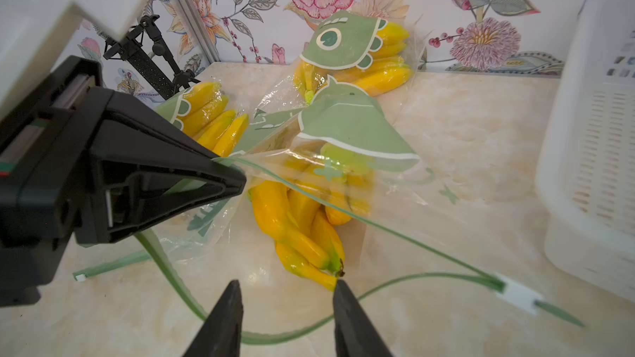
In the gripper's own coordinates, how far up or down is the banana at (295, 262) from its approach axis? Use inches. down by 3 inches
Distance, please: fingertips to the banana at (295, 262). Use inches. 4 inches
